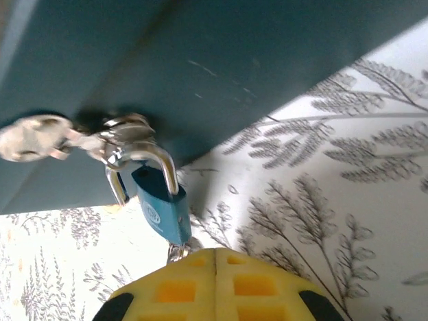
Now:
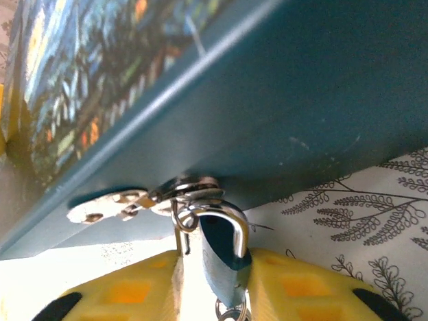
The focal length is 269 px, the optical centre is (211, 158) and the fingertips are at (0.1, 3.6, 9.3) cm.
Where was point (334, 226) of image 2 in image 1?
[266, 156]
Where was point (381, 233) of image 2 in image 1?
[302, 154]
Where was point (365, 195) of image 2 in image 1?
[288, 123]
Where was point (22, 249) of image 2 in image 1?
out of view
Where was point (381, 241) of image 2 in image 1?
[303, 161]
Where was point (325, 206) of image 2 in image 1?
[257, 139]
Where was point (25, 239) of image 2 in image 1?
out of view
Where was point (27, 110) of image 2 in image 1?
out of view
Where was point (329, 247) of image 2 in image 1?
[263, 176]
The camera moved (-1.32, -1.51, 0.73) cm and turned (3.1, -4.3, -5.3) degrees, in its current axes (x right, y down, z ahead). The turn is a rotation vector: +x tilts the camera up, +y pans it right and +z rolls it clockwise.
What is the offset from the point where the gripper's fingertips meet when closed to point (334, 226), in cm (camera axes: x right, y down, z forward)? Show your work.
Match in image 1: (266, 156)
Lens distortion: small
With the camera's turn undone = (266, 156) rotated by (-3.1, 4.3, 5.3) degrees = (287, 177)
Disparity in y = 177 - 226 = -49 px
Pixels from centre = 177 - 158 = 19 px
Depth = (focal length * move down - pixels from centre * move ahead) / disparity = (269 * (-1.51) - 19 * 0.73) / (-49) = (-406.19 - 13.87) / (-49) = -420.06 / (-49) = 8.6 cm
Right of the camera = (x - centre x) * depth / focal length = (334 - 211) * 8.6 / 269 = 3.9 cm
Down from the camera = (y - centre y) * depth / focal length = (226 - 158) * 8.6 / 269 = 2.2 cm
From the fingertips = (right, down, depth) - fingertips = (3.9, 2.2, 8.6) - (0.1, 3.6, 9.3) = (3.8, -1.4, -0.7) cm
Would the fingertips close on that exact spot? maybe
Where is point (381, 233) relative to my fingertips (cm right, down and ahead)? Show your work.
Match in image 1: (302, 154)
Lens distortion: small
With the camera's turn undone = (302, 154) rotated by (-3.1, 4.3, 5.3) degrees = (325, 178)
Disparity in x = 325 - 381 = -56 px
Pixels from centre = 325 - 211 = 114 px
Depth = (focal length * move right - pixels from centre * move ahead) / disparity = (269 * (-1.32) - 114 * 0.73) / (-56) = (-355.08 - 83.22) / (-56) = -438.3 / (-56) = 7.8 cm
Right of the camera = (x - centre x) * depth / focal length = (381 - 211) * 7.8 / 269 = 4.9 cm
Down from the camera = (y - centre y) * depth / focal length = (233 - 158) * 7.8 / 269 = 2.2 cm
From the fingertips = (right, down, depth) - fingertips = (4.9, 2.2, 7.8) - (0.1, 3.6, 9.3) = (4.8, -1.4, -1.5) cm
Would the fingertips close on that exact spot? maybe
